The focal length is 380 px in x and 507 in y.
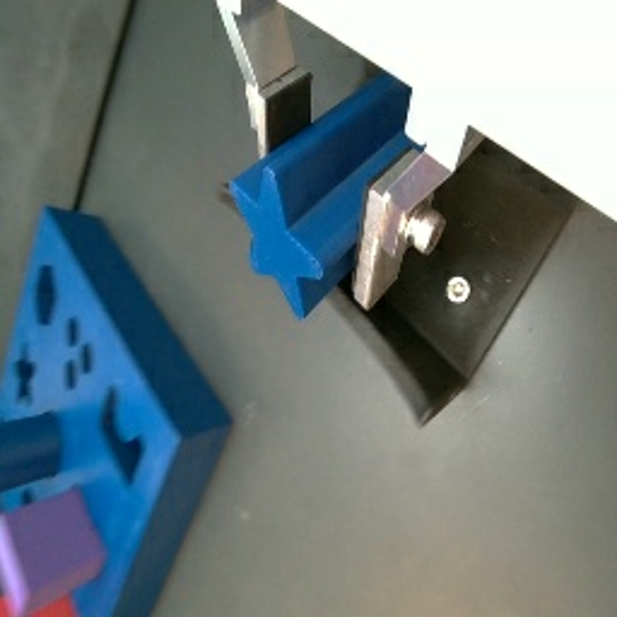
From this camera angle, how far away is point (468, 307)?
0.599 ft

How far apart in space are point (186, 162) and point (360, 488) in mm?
228

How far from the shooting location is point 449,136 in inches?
3.73

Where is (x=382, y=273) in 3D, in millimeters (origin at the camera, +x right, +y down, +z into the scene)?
(26, -9, 123)

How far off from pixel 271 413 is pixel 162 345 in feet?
0.32

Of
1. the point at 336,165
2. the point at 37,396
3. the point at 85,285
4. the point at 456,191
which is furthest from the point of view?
the point at 37,396

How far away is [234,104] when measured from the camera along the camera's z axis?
277 millimetres

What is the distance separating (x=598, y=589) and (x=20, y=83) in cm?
49.5

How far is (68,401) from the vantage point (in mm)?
306

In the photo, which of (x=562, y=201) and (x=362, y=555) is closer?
(x=562, y=201)

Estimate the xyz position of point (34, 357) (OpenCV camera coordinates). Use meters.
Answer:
(-0.243, 0.032, 0.340)

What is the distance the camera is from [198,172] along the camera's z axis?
11.71 inches

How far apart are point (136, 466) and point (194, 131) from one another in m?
0.20

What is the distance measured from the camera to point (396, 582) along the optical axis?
208mm

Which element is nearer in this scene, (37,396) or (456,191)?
(456,191)

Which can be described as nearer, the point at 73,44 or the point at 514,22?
the point at 514,22

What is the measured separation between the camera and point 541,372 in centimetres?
17.2

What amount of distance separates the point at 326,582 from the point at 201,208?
0.22 m

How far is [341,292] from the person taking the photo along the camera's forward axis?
166 mm

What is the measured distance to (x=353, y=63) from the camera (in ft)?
0.74

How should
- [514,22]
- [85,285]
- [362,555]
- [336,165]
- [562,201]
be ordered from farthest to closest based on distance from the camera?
[85,285] → [362,555] → [562,201] → [336,165] → [514,22]

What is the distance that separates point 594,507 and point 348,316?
0.403ft

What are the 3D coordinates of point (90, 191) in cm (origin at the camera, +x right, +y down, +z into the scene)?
(-21.6, -9.2, 38.4)
